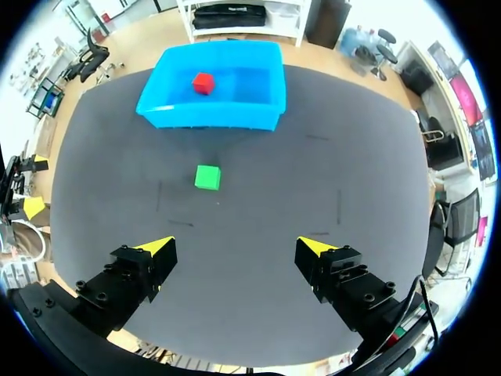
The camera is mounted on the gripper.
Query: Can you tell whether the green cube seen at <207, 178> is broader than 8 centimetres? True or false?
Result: False.
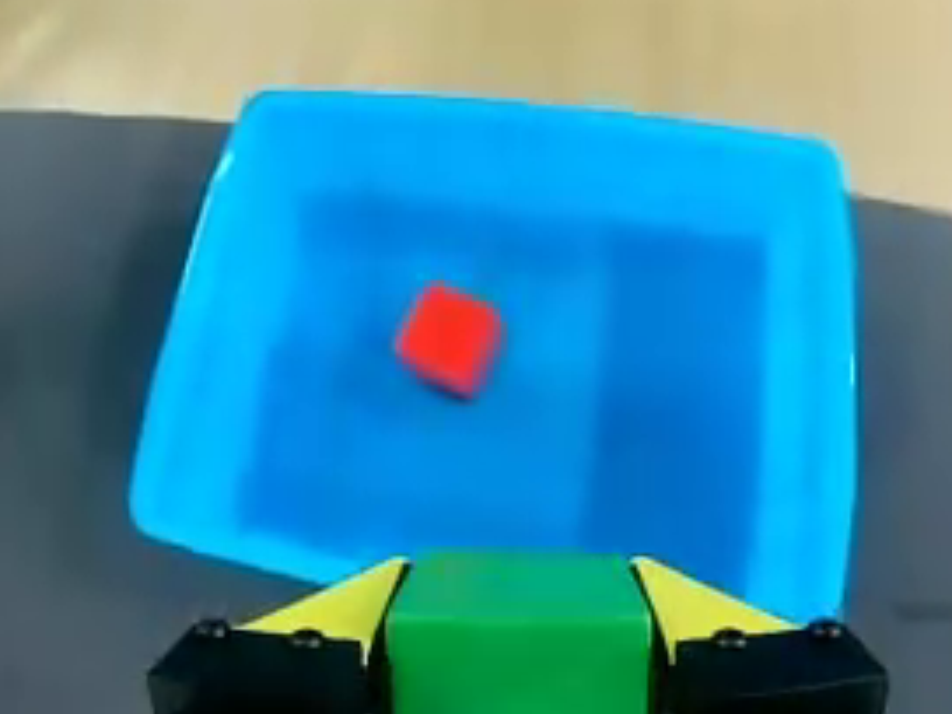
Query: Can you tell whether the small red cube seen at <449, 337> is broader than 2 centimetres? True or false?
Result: True.
